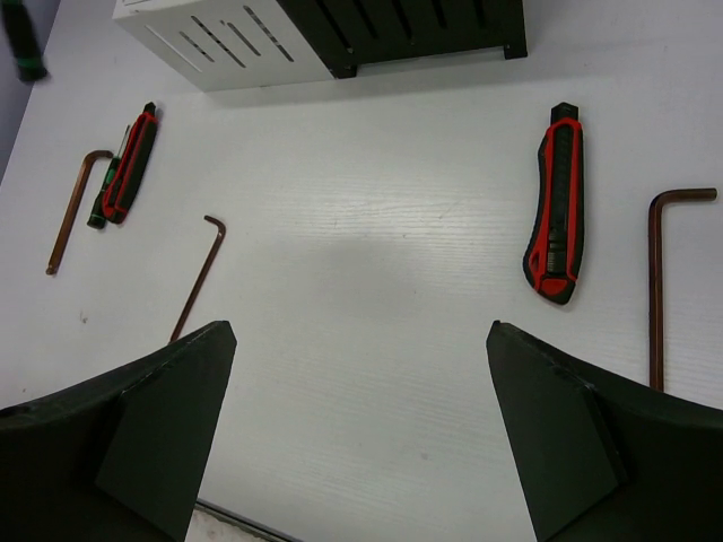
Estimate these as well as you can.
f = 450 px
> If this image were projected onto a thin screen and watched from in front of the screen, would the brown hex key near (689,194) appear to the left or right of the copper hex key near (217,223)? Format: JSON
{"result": "right"}
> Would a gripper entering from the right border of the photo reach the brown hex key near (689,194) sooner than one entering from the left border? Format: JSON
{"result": "yes"}
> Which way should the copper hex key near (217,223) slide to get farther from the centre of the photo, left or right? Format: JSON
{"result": "left"}
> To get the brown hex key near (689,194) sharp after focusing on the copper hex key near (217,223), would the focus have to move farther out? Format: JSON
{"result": "no"}
